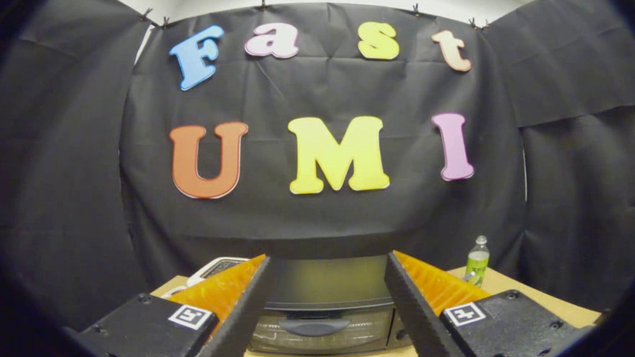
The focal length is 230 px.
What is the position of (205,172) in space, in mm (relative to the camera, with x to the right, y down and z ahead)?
(-381, -19, 728)

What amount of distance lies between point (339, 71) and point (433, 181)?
0.569 m

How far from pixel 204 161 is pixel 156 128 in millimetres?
264

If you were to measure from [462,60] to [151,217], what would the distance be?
149.9 centimetres

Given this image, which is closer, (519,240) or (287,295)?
(287,295)

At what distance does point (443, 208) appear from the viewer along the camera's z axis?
776 millimetres

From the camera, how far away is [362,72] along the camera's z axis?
2.501ft

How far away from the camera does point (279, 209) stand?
734 mm

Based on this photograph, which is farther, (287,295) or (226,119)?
(226,119)

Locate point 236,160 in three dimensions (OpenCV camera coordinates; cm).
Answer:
(-26.7, -6.6, 73.3)

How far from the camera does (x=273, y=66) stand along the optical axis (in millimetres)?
744

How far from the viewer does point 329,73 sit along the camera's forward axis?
755mm

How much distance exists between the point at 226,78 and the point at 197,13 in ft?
1.774

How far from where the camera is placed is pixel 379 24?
29.86 inches

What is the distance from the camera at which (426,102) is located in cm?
77.4

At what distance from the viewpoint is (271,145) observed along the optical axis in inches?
29.29

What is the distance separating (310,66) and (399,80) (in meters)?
0.343

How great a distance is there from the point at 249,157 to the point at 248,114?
168mm

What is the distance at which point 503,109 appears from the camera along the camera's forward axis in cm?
76.7

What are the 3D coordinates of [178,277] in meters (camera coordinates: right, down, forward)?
(-0.517, 0.428, 0.671)
